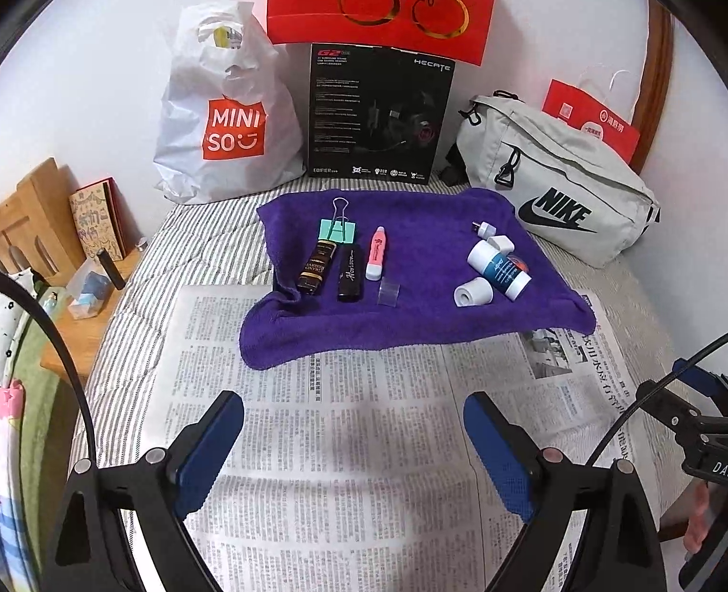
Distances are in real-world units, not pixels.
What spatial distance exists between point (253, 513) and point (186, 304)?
0.21 m

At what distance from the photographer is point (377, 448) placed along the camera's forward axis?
197mm

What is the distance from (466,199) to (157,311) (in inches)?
16.94

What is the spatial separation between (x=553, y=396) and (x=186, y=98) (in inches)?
22.15

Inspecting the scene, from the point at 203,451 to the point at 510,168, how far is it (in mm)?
474

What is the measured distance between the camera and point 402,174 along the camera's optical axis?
47.1 centimetres

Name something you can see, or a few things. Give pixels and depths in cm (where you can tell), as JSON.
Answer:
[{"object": "purple towel", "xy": [425, 316], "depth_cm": 24.5}, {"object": "clear cap", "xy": [388, 293]}, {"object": "white-and-blue bottle", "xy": [498, 268], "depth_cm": 30.3}, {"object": "wooden side table", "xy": [84, 330]}, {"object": "green binder clip", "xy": [337, 228], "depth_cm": 33.9}, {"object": "pink stick", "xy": [376, 253], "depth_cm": 32.1}]

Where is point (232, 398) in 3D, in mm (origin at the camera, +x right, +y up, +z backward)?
(-49, -38, -96)

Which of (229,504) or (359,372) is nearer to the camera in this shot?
(229,504)

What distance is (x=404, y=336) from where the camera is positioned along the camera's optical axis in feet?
0.84

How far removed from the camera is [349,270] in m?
0.30

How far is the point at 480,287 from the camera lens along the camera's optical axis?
0.921ft

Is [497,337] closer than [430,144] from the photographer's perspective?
Yes

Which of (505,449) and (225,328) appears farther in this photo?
(225,328)

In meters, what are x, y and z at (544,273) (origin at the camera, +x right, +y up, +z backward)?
(0.233, 0.033, -0.326)

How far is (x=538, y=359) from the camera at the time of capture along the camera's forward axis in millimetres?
267

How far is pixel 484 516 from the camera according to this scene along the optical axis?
0.16 m

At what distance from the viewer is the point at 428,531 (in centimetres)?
15.3
